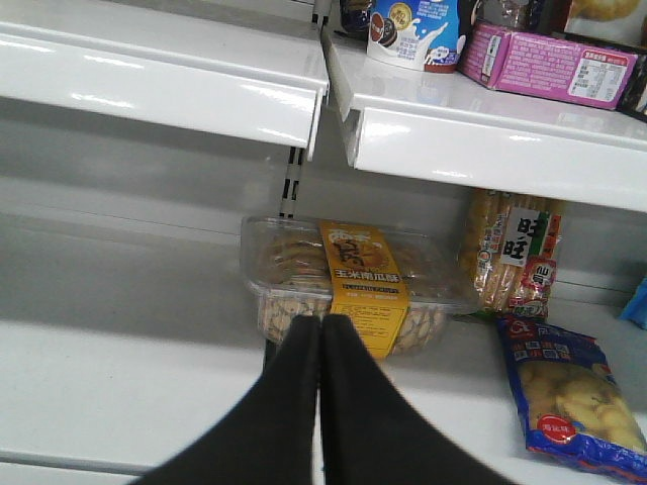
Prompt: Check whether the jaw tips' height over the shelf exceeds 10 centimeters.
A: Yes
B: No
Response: A

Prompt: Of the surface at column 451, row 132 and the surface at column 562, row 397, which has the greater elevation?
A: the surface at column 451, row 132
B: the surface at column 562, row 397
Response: A

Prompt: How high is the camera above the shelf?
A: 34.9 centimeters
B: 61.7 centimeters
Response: A

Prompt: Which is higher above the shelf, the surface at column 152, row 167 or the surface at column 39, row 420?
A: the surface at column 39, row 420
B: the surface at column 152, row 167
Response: B

